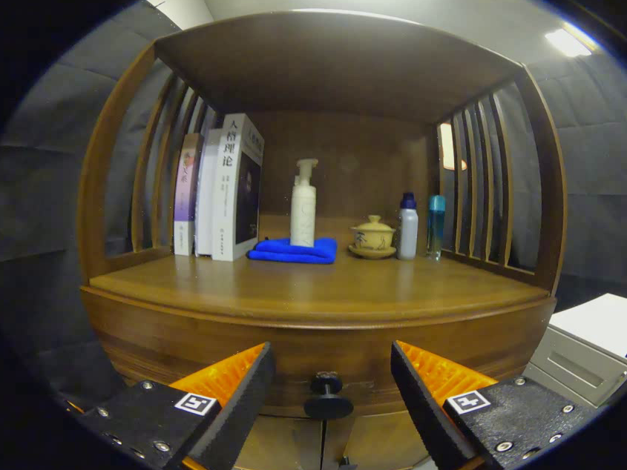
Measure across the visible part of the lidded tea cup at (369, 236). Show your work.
True size ≈ 7.2 cm
Endpoints: (353, 236), (393, 236)
Size in pixels = 393 − 353 = 40 px
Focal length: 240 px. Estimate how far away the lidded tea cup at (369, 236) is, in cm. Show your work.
Distance = focal length × true size ÷ size in pixels = 240 × 7.2 ÷ 40 = 43.2 cm
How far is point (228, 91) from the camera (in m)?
0.354
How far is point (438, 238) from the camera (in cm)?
46.3
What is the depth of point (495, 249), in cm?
33.3
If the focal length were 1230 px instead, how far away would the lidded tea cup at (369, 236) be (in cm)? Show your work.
Distance = focal length × true size ÷ size in pixels = 1230 × 7.2 ÷ 40 = 221.4 cm
